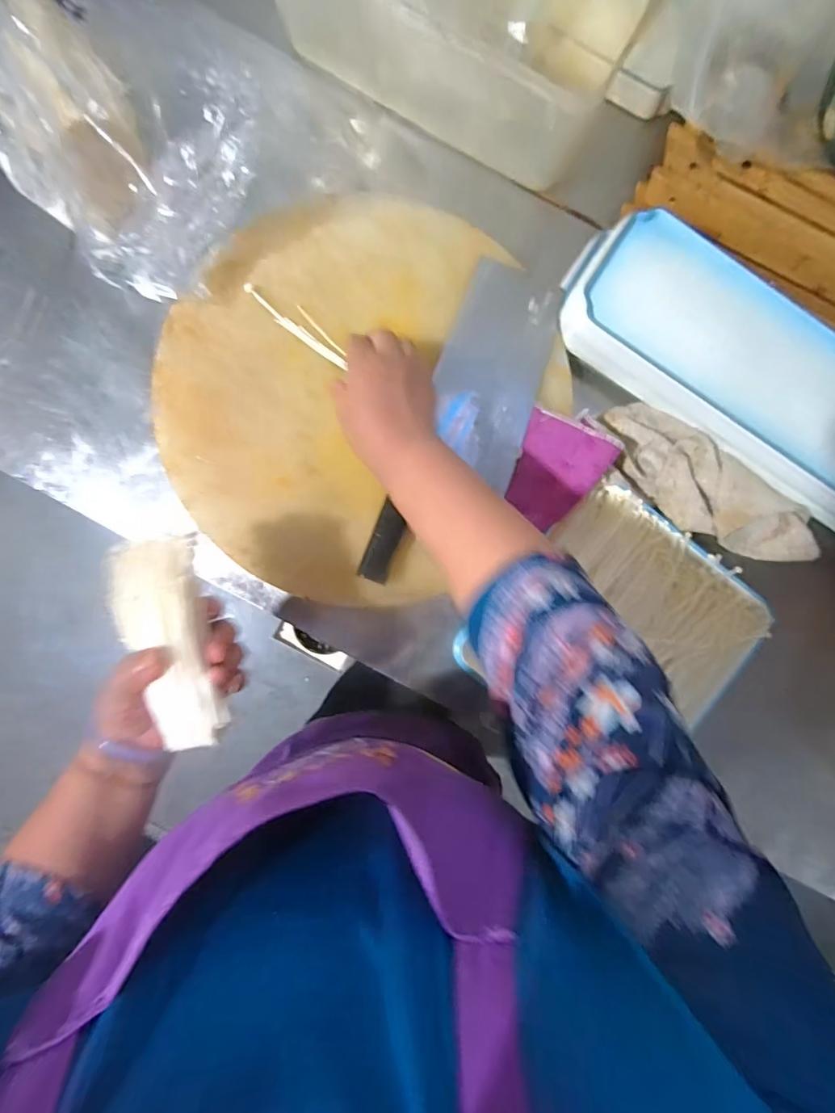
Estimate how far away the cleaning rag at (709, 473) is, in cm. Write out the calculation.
Edges: (608, 409), (813, 561)
Real span ≈ 26.6 cm
Span in the image = √((813 - 608)² + (561 - 409)²) = 255 px
Focal length ≈ 470 px
Depth = focal length × real span / span in the image = 470 × 26.6 / 255 = 49.0 cm
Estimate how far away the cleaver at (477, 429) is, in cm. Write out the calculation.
Edges: (506, 264), (381, 585)
Real span ≈ 33.9 cm
Span in the image = √((506 - 381)² + (585 - 264)²) = 344 px
Depth = focal length × real span / span in the image = 470 × 33.9 / 344 = 46.3 cm
